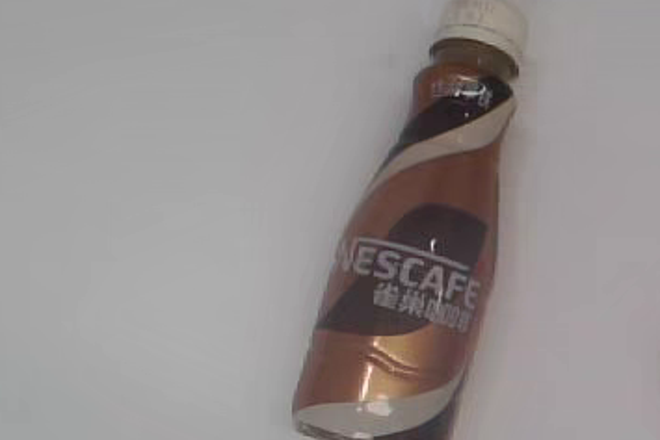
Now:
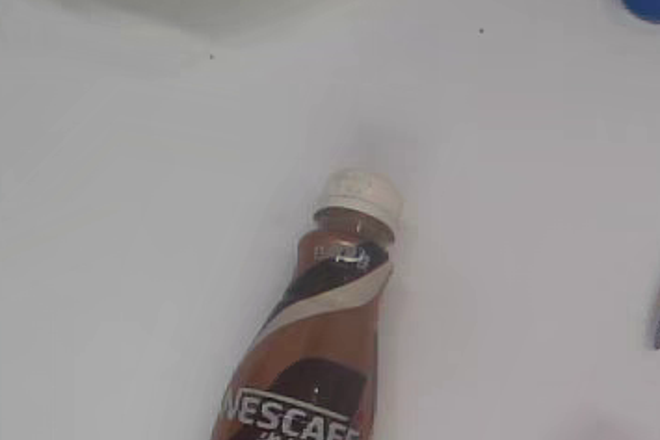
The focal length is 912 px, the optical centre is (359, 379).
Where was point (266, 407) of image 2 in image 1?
[383, 256]
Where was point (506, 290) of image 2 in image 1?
[639, 130]
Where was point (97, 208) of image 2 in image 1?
[201, 54]
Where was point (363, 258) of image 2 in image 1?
[484, 94]
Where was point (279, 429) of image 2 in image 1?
[397, 279]
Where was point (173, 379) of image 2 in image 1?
[284, 234]
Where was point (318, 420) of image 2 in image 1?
[438, 270]
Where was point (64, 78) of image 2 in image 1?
out of view
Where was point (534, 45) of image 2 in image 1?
out of view
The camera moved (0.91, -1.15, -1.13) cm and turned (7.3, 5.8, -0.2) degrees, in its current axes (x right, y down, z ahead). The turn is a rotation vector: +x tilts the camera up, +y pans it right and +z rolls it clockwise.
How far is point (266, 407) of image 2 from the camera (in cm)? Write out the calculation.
In image 1: (383, 256)
Lens distortion: small
Corrected for the turn = (383, 256) rotated by (-7.3, -5.8, 0.2) degrees = (291, 373)
Parallax in y = 373 - 407 = -34 px
Pixels from centre = 373 - 379 = -6 px
Depth = (focal length * move down - pixels from centre * move ahead) / parallax = (912 * (-1.15) - (-6) * (-1.13)) / (-34) = (-1048.8 - 6.78) / (-34) = -1055.58 / (-34) = 31.0 cm
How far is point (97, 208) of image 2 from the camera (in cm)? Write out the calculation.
In image 1: (201, 54)
Lens distortion: small
Corrected for the turn = (201, 54) rotated by (-7.3, -5.8, 0.2) degrees = (112, 174)
Parallax in y = 174 - 208 = -34 px
Pixels from centre = 174 - 379 = -205 px
Depth = (focal length * move down - pixels from centre * move ahead) / parallax = (912 * (-1.15) - (-205) * (-1.13)) / (-34) = (-1048.8 - 231.65) / (-34) = -1280.45 / (-34) = 37.7 cm
